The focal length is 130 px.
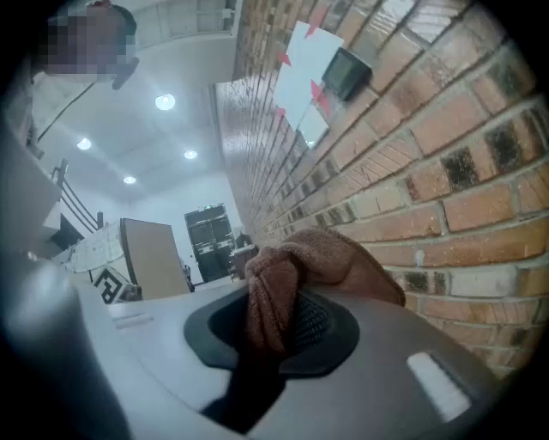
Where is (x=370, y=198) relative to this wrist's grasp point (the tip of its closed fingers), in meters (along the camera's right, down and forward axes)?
(0.209, -0.090, 0.131)

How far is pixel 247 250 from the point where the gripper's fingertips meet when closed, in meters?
2.05

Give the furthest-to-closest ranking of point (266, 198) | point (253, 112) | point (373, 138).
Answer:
point (266, 198), point (253, 112), point (373, 138)

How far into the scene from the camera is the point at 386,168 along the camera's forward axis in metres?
0.18

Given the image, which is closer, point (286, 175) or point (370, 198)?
point (370, 198)

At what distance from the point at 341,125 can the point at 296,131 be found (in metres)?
0.19

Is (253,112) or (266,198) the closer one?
(253,112)

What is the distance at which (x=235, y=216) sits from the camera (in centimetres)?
535.7

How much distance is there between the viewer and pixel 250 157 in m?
1.01

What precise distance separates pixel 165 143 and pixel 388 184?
20.763ft

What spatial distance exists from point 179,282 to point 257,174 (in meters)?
1.90

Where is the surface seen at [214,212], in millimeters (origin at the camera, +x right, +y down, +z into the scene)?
(-2549, -119, 5215)

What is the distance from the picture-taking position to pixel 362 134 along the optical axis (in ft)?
0.67

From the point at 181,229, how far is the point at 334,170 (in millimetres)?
6044

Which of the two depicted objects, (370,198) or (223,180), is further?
(223,180)

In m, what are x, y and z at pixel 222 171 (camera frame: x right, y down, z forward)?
(-2.302, -1.963, 5.417)

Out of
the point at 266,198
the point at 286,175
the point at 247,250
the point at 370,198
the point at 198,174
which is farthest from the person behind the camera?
the point at 198,174

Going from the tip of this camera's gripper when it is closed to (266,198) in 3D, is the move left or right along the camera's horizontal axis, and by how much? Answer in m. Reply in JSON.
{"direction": "left", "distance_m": 0.052}

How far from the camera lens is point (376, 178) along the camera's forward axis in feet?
0.69

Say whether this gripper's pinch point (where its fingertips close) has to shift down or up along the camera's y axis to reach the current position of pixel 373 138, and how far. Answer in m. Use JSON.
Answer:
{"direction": "up", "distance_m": 0.196}

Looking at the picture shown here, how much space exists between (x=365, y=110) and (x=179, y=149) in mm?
6208

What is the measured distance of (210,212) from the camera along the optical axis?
5177mm

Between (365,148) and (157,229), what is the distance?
7.383 feet

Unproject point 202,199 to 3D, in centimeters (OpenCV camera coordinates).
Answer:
(-302.8, -66.5, 509.9)

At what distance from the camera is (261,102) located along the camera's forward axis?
525mm

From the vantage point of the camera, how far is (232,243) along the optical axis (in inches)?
205.23

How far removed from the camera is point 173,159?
4469 mm
